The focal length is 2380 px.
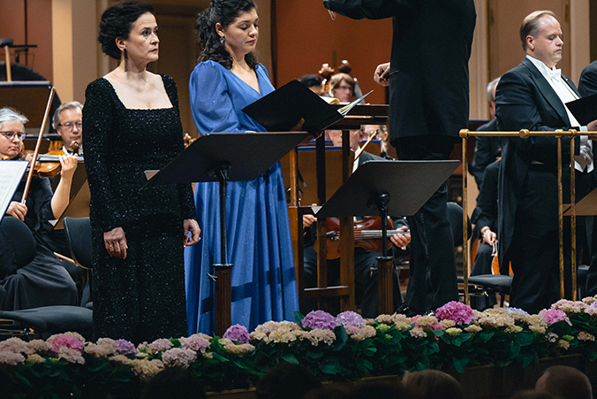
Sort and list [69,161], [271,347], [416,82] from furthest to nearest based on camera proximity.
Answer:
[69,161] → [416,82] → [271,347]

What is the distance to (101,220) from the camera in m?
7.61

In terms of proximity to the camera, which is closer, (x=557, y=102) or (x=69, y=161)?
(x=557, y=102)

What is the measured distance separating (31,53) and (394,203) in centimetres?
1512

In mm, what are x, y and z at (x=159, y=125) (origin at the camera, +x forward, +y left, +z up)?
(7777, 453, 242)

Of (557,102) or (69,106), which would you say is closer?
(557,102)

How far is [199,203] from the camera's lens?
8469mm

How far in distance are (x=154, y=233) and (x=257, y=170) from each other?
52 cm

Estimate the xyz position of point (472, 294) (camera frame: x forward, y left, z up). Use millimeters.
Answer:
(11352, -829, -451)

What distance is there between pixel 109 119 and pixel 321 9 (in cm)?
1611

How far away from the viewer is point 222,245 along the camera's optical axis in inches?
286

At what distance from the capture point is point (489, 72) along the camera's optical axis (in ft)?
51.5

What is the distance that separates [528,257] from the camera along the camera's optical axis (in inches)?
374

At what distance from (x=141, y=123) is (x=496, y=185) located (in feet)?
14.0

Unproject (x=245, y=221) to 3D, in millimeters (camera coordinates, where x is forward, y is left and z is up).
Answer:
(8363, 184, -77)

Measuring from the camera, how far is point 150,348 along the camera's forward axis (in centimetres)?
696

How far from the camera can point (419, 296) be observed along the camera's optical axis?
29.2 feet

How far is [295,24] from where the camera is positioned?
24.1 meters

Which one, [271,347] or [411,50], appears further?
[411,50]

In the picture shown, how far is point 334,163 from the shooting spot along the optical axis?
11819mm

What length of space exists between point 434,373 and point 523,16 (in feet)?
34.3

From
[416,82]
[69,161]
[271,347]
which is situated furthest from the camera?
[69,161]

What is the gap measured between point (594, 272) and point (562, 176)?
751 mm
